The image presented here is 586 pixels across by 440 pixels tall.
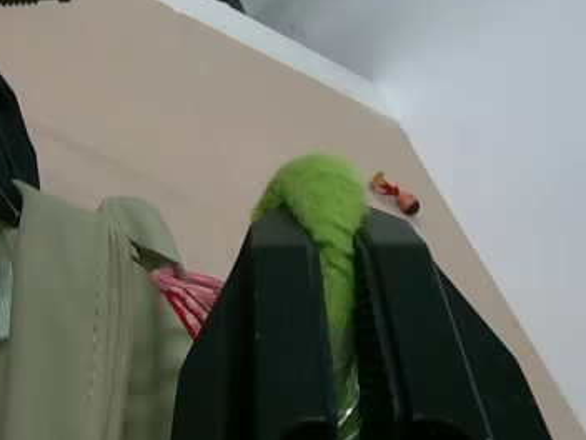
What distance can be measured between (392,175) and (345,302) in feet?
2.365

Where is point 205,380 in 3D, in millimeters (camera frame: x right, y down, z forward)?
(-9, 16, 66)

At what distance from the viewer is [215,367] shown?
0.221 ft

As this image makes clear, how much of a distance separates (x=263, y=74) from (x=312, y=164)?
69.6 cm

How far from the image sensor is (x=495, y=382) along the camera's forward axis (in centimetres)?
6.7

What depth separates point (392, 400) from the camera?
64 mm

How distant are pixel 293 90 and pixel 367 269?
28.72 inches

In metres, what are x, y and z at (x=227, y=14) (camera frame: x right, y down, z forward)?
(-0.083, -0.264, 0.821)

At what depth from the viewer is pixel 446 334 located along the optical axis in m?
0.069

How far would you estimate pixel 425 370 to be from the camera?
0.065 meters

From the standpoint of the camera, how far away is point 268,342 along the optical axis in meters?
0.065

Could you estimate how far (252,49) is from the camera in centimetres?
79.4

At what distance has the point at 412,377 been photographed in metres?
0.065

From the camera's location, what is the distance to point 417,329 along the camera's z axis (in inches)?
2.70

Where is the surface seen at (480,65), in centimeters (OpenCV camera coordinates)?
(23.7, -19.5, 82.8)
